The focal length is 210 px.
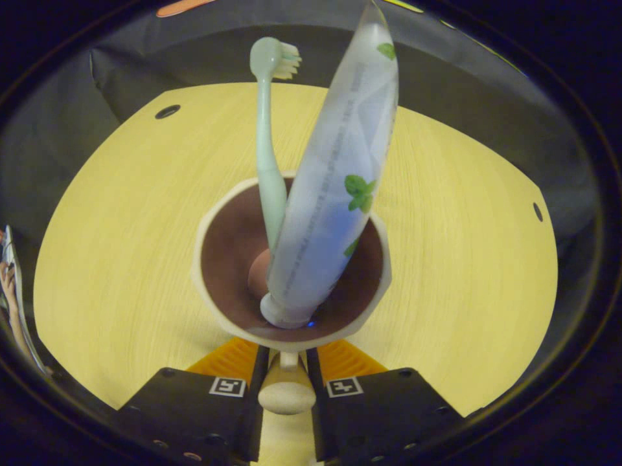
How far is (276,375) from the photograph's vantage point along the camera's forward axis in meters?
0.07

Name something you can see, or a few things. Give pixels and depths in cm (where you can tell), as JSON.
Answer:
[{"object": "cream cup", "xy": [208, 226], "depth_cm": 8.0}, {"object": "white toothpaste tube", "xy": [341, 181]}, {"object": "pale green toothbrush", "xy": [265, 149]}]

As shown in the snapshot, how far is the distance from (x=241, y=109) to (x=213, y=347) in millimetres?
375

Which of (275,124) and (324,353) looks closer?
(324,353)

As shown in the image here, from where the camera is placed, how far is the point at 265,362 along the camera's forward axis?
0.08 metres

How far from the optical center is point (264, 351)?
0.09m

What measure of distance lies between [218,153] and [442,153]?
355 millimetres

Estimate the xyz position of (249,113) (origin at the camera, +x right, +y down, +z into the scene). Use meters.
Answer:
(-0.090, -0.216, 0.266)

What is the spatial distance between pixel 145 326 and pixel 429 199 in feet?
1.25

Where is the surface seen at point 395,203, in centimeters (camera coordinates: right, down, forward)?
(10.0, -3.9, 22.9)

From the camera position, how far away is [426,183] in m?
0.25

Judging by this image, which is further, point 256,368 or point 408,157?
point 408,157

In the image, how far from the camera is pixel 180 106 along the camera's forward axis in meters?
0.27

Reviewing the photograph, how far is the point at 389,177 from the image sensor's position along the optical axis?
0.24 metres

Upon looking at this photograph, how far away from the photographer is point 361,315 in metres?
0.07

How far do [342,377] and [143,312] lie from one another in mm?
211

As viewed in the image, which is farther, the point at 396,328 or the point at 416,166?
the point at 416,166

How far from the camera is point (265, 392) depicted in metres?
0.05
